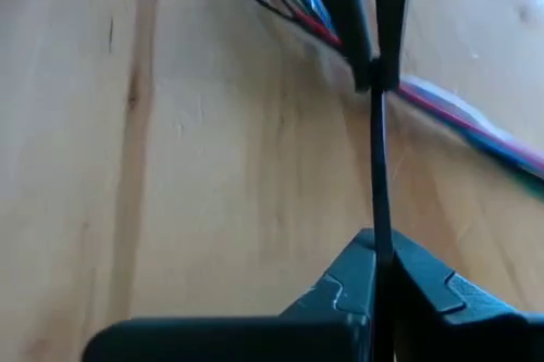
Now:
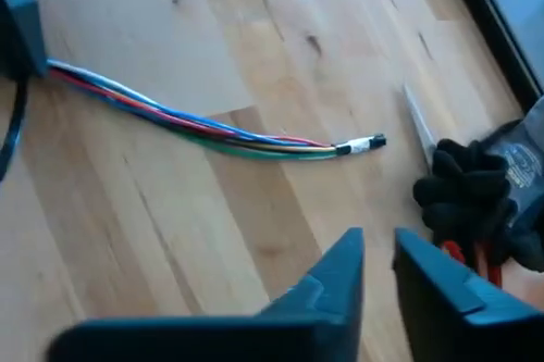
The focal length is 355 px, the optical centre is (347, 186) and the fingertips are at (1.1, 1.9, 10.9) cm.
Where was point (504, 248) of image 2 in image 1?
out of view
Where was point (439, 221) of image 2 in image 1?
out of view
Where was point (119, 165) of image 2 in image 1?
[473, 212]
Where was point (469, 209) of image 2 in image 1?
out of view
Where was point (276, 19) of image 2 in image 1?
out of view
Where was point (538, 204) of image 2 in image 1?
out of view
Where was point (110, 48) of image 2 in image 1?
[456, 63]
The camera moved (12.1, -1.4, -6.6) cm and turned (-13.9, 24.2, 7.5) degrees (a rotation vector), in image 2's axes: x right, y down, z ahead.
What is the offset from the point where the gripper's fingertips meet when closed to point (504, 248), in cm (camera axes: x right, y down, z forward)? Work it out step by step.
In image 1: out of view, so can't triangulate
Estimated depth ~ 26.4 cm
Right of the camera = (x - centre x) * depth / focal length = (504 - 347) * 26.4 / 355 = 11.7 cm
Down from the camera = (y - centre y) * depth / focal length = (248 - 186) * 26.4 / 355 = 4.6 cm
From the fingertips = (right, down, depth) - fingertips = (11.7, 4.6, 26.4) - (1.1, 1.9, 10.9) = (10.6, 2.7, 15.5) cm
If I closed now, would that point be between the fingertips? no
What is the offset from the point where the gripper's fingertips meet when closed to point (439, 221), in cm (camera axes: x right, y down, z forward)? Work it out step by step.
In image 1: out of view, so can't triangulate
Estimated depth ~ 25.8 cm
Right of the camera = (x - centre x) * depth / focal length = (439 - 347) * 25.8 / 355 = 6.7 cm
Down from the camera = (y - centre y) * depth / focal length = (221 - 186) * 25.8 / 355 = 2.5 cm
From the fingertips = (right, down, depth) - fingertips = (6.7, 2.5, 25.8) - (1.1, 1.9, 10.9) = (5.6, 0.6, 14.9) cm
If I closed now, would that point be between the fingertips? no
